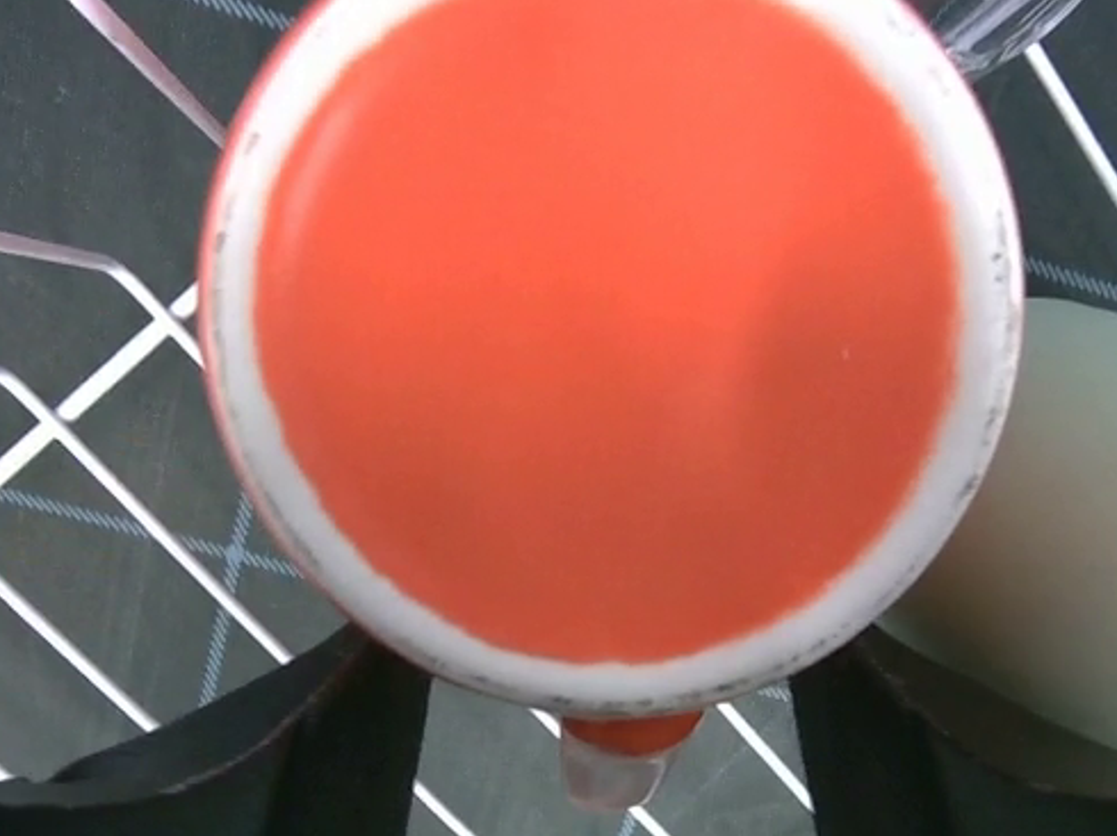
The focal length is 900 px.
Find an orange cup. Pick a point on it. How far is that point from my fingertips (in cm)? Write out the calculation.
Where the fingertips would meet: pixel (608, 607), depth ≈ 14.9 cm
Orange cup: pixel (614, 269), depth ≈ 8.9 cm
Ahead = object depth - fingertip depth = 8.9 - 14.9 = -6.0 cm
Right of the fingertips ≈ 0.2 cm
Down from the fingertips ≈ -4.1 cm
Distance = √(ahead² + right² + down²) = √((-6.0)² + 0.2² + (-4.1)²) = 7.3 cm
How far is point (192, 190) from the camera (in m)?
0.176
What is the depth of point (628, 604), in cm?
9.4
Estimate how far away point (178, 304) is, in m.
0.170
